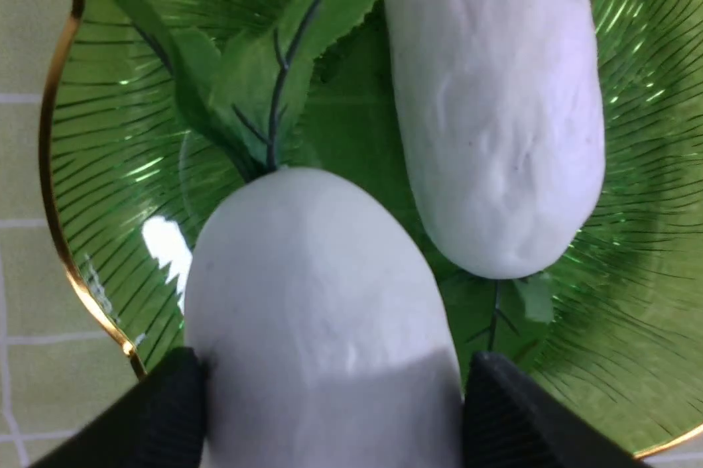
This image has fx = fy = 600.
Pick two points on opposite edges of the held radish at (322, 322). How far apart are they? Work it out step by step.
Real size ≈ 5.1 cm
Endpoints: (186, 322), (447, 322)
Size in the image = 447 - 186 = 261 px
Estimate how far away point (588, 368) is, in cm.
22.8
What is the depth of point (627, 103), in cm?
21.7
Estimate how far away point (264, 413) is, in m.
0.10
